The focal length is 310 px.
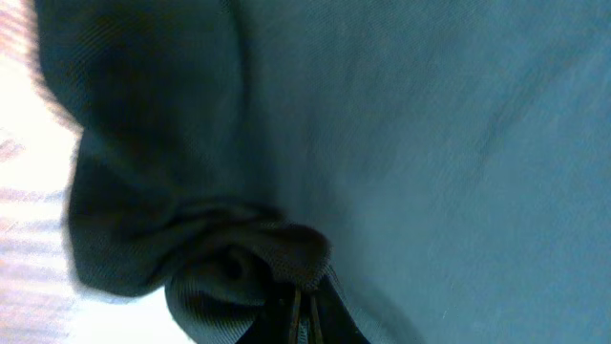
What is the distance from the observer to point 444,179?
0.477 ft

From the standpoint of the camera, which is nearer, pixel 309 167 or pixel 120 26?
pixel 120 26

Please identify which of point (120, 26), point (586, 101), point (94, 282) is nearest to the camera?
point (120, 26)

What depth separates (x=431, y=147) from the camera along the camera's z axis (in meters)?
0.139

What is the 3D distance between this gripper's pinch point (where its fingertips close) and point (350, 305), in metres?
0.073

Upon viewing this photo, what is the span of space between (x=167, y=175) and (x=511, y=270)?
0.613 feet

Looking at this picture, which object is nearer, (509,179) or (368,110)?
(368,110)

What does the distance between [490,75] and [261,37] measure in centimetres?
10.0

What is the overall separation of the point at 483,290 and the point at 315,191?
121mm

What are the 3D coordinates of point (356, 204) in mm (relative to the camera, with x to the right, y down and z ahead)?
(22, 14, 140)

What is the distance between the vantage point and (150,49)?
102 mm

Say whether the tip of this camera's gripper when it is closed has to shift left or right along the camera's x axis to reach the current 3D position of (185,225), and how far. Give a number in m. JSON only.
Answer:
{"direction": "left", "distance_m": 0.047}

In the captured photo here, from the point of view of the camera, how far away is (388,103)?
0.421 ft

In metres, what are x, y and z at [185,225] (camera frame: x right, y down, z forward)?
(-0.048, 0.021, 0.122)

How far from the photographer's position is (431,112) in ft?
0.439

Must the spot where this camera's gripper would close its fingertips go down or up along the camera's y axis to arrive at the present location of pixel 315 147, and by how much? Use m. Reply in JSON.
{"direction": "up", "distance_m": 0.044}

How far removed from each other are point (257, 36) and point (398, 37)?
55 mm

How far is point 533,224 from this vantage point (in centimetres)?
16.8

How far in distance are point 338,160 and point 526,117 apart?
9.5 centimetres

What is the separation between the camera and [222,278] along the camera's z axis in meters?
0.109

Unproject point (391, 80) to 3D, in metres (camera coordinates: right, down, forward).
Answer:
(0.034, -0.037, 0.126)

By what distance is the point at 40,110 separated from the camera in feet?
0.337

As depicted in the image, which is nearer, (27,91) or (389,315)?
(27,91)

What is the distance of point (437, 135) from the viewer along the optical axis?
0.138m

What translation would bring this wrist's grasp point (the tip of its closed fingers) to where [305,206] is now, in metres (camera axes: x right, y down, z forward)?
(0.000, -0.019, 0.040)

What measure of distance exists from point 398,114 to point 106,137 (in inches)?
4.38

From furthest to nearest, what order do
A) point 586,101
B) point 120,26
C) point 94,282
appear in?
point 586,101 > point 94,282 > point 120,26
